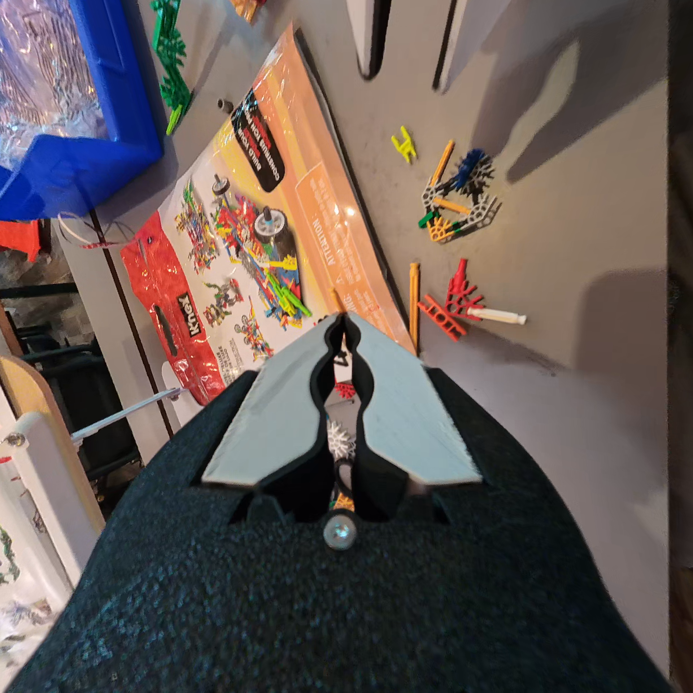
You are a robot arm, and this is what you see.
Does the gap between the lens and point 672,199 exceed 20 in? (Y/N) N
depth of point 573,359 It's about 6.8 in away.
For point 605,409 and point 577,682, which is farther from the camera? The more distant is point 605,409.
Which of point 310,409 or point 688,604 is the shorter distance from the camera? Looks like point 310,409.
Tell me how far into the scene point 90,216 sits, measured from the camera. It's 17.1 in away.
